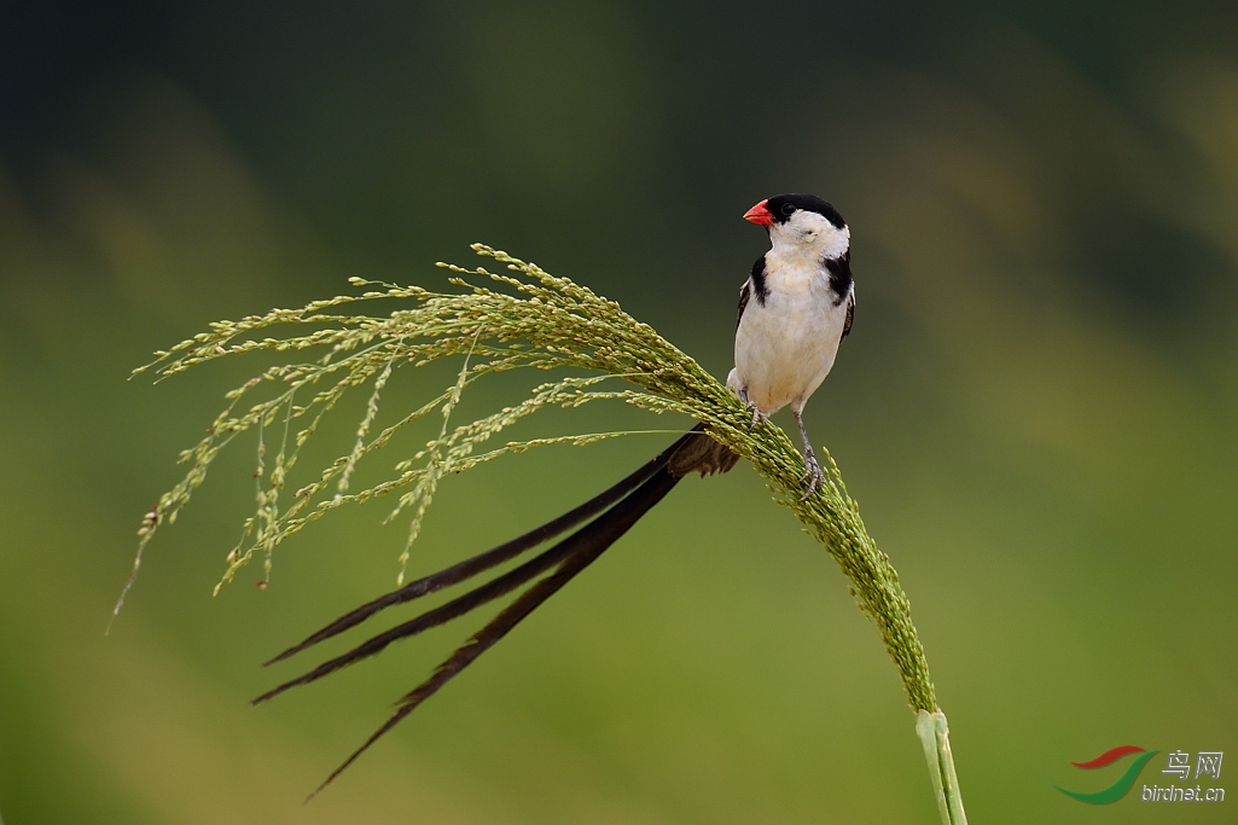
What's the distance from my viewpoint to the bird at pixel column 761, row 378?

Roughly 20.7 inches.

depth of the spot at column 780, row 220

Roughly 20.4 inches.

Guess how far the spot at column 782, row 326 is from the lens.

Roughly 20.0 inches.

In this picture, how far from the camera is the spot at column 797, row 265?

Roughly 20.2 inches.

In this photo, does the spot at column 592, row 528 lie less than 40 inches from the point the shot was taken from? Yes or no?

Yes.

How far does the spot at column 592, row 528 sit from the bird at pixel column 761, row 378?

Roughly 5.0 inches.

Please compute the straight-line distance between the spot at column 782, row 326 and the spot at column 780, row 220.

Roughly 1.4 inches.

